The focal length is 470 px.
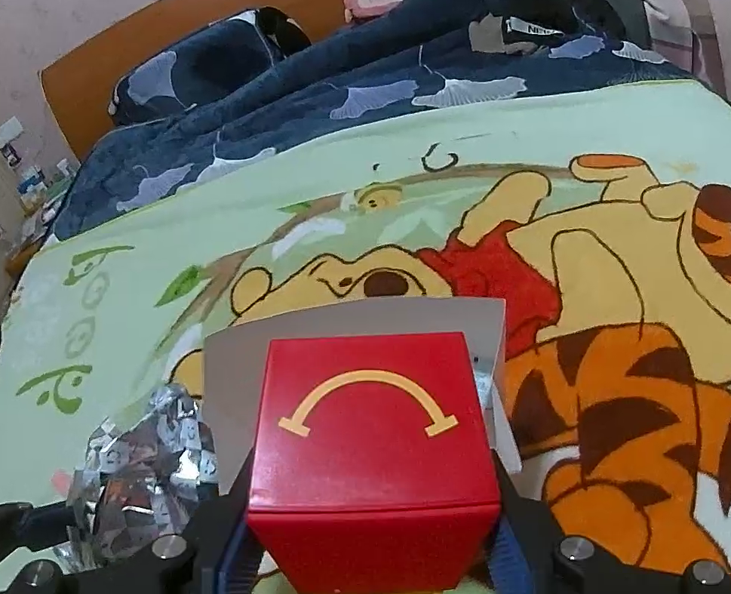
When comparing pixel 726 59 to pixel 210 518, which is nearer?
pixel 210 518

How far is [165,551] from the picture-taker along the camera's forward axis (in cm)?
7.3

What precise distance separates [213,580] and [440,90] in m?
1.037

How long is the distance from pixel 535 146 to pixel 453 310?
53.2cm

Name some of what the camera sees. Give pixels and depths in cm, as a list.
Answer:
- glossy red cardboard box [370, 454]: 9.1 cm
- white box [229, 385]: 27.8 cm

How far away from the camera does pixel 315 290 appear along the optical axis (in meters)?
0.571

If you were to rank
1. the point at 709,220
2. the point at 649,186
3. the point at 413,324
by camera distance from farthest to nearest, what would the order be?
the point at 649,186, the point at 709,220, the point at 413,324

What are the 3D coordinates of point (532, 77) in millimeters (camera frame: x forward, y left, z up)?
(913, -369, 500)

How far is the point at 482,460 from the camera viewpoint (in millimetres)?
90

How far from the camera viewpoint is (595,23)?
1.072 metres

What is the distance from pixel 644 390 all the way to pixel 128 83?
5.561ft

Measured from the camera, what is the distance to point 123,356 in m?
0.607

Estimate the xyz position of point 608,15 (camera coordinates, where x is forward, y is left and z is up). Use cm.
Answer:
(103.9, -70.0, 84.2)

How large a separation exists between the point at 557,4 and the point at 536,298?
1095 millimetres

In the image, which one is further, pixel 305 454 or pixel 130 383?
pixel 130 383

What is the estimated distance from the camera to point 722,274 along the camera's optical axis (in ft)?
1.397

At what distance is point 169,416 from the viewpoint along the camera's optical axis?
174 mm

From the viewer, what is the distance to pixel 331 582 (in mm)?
107
